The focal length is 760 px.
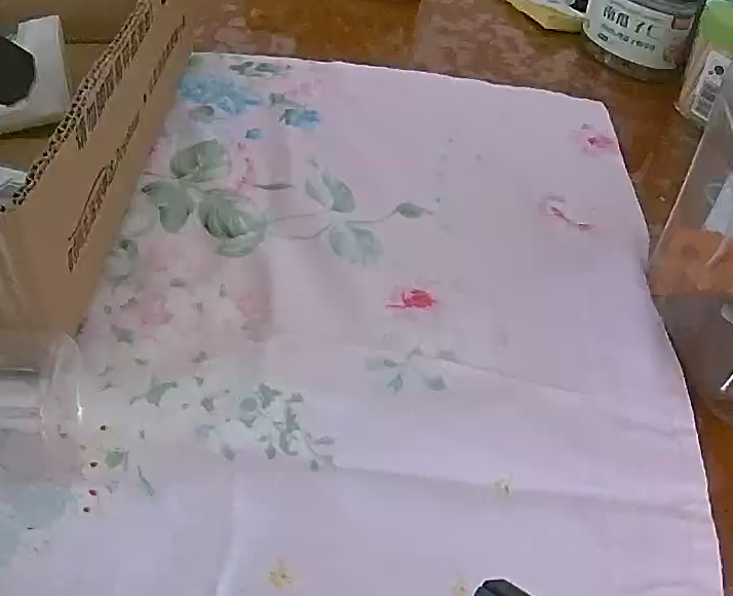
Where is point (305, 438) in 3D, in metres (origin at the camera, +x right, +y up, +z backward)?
(-0.020, -0.047, -0.252)

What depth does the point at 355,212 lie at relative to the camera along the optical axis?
33.8 centimetres

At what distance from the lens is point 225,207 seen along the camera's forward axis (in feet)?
1.09

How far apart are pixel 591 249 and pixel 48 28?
0.27 m

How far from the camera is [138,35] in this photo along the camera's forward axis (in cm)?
30.2

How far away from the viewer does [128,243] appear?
1.016 ft

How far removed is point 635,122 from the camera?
1.432 feet

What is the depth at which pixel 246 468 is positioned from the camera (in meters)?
0.24

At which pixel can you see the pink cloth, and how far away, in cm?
(354, 418), 26.0 cm

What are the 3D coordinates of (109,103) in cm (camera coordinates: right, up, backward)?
(-9.4, 7.6, -27.2)

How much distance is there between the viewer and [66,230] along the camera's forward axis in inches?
9.57

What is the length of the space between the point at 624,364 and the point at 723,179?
8.3 cm

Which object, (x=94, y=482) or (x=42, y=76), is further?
(x=42, y=76)

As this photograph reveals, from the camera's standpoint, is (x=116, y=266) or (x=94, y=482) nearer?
(x=94, y=482)

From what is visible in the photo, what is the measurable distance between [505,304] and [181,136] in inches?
7.00

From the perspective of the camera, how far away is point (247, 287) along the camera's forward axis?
0.976 ft

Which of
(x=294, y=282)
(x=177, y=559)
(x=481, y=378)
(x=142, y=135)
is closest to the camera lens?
(x=177, y=559)

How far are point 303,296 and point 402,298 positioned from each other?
0.130ft
